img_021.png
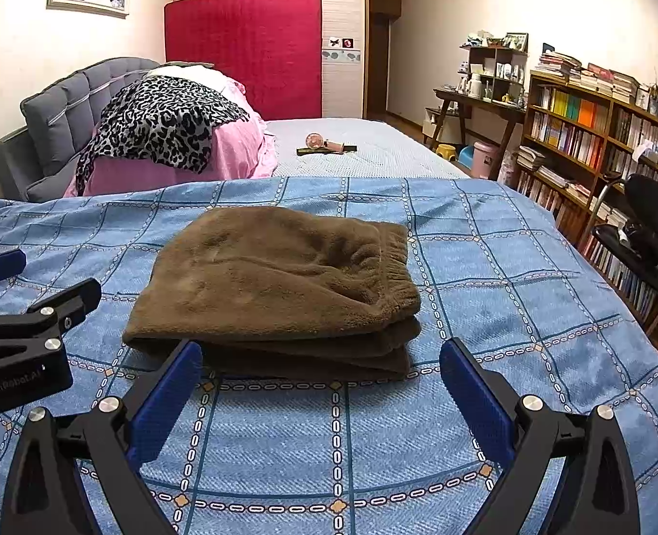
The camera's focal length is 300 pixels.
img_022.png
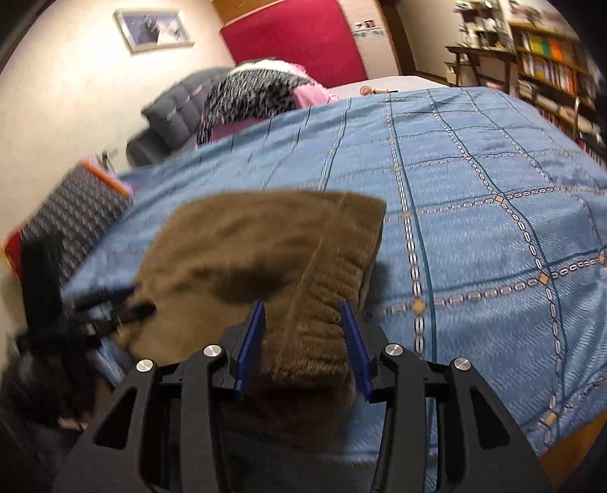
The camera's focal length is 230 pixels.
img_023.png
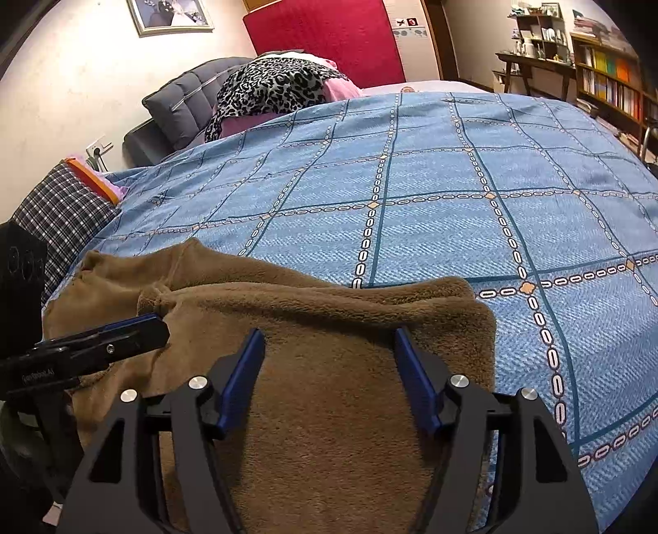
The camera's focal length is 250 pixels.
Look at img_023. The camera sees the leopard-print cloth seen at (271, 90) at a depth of 83 cm.
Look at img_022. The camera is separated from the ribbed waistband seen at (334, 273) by 14 cm.
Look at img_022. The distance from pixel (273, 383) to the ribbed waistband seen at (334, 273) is 7 cm.
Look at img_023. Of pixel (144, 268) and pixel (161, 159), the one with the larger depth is pixel (161, 159).
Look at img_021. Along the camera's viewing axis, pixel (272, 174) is 121 cm out.
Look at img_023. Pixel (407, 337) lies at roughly 10 cm from the camera.
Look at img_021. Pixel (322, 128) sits 197 cm from the camera.
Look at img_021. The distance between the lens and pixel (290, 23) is 236 cm.
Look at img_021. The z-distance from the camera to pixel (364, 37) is 284 cm.
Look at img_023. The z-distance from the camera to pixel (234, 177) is 45 cm.
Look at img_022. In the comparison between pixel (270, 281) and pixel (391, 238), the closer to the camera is pixel (270, 281).
